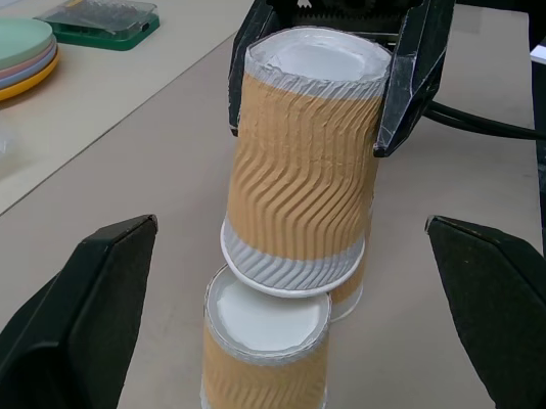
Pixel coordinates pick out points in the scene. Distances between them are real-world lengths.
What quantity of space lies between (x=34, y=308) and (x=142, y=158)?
301mm

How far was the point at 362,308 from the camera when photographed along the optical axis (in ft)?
0.81

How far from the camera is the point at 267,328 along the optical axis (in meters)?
0.15

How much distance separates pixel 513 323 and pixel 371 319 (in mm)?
178

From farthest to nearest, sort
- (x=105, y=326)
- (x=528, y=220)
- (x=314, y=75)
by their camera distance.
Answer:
(x=528, y=220) → (x=314, y=75) → (x=105, y=326)

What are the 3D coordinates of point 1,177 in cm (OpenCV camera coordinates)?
(-22.6, -2.3, 32.3)

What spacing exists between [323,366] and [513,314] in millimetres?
112

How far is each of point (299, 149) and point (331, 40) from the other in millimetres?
39

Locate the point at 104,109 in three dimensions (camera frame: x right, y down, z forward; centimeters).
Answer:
(-17.2, -9.7, 40.4)

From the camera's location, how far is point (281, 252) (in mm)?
145

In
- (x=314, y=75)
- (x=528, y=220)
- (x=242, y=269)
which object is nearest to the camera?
(x=314, y=75)

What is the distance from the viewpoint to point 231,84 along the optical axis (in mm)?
156

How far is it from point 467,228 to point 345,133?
0.05 metres

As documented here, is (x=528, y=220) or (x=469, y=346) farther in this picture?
(x=528, y=220)

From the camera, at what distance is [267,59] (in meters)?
0.12

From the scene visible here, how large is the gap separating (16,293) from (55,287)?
224 mm

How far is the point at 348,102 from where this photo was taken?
0.12 metres

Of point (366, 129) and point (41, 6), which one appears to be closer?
point (366, 129)

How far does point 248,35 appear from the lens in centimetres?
15.5

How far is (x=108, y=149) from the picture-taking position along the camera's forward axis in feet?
1.17

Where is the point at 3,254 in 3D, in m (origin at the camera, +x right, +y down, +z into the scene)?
(-0.185, 0.034, 0.267)

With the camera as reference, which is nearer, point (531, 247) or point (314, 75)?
point (531, 247)

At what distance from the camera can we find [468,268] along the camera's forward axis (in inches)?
3.37
